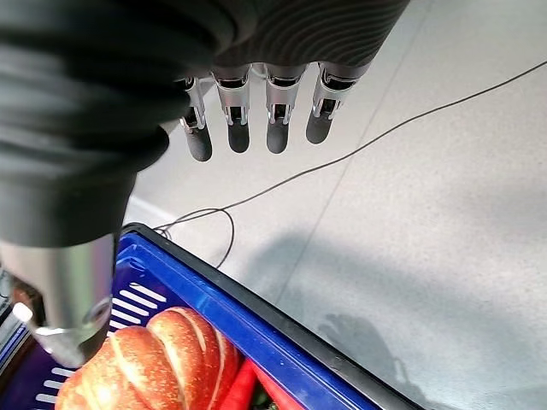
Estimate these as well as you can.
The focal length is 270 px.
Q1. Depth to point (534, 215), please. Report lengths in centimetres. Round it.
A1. Close to 49 centimetres.

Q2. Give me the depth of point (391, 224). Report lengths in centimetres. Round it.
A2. Looks like 58 centimetres.

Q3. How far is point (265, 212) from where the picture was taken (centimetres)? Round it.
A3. About 73 centimetres.

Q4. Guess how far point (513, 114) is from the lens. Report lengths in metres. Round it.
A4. About 0.59 metres.

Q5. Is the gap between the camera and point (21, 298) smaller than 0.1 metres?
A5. Yes.

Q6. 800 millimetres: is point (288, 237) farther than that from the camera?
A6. No.

